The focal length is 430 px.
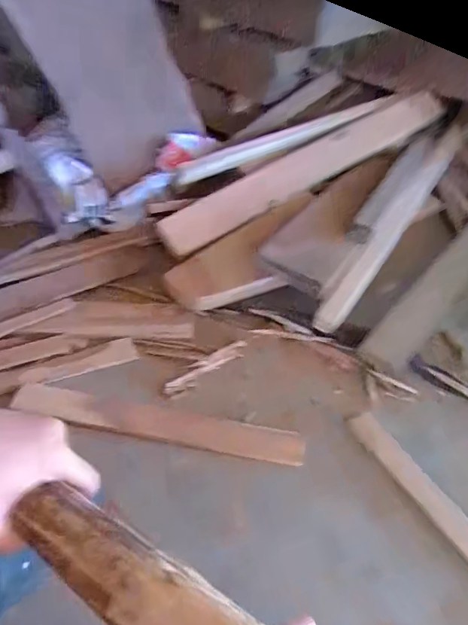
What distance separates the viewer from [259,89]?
1.060 metres

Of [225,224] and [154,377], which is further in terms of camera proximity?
[225,224]

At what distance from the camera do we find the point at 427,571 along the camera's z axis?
19.96 inches

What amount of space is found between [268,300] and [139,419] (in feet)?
0.925

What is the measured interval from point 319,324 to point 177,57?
57.9 cm

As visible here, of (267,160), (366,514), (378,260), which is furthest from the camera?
(267,160)

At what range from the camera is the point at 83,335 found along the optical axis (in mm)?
701

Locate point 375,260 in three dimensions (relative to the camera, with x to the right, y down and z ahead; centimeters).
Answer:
(25.2, -9.2, 76.2)

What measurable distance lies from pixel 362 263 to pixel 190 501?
472mm

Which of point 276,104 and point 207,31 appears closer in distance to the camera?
point 207,31

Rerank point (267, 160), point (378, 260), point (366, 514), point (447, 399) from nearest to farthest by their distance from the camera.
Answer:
point (366, 514) < point (447, 399) < point (378, 260) < point (267, 160)

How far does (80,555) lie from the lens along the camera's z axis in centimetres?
26.9

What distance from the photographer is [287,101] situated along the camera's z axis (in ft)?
3.005

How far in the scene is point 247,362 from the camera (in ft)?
2.265

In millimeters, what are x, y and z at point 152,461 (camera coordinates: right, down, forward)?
(-110, 201, 579)

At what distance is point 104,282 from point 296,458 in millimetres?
447

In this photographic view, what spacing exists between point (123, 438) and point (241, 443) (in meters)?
0.165

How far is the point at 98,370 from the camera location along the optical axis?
0.665 metres

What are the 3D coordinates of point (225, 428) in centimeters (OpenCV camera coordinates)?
(-1.2, 16.6, 61.3)

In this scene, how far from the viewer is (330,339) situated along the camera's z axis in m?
0.706

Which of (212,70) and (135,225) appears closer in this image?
(135,225)

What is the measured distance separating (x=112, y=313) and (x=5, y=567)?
1.268ft

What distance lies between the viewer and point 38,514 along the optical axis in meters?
0.289
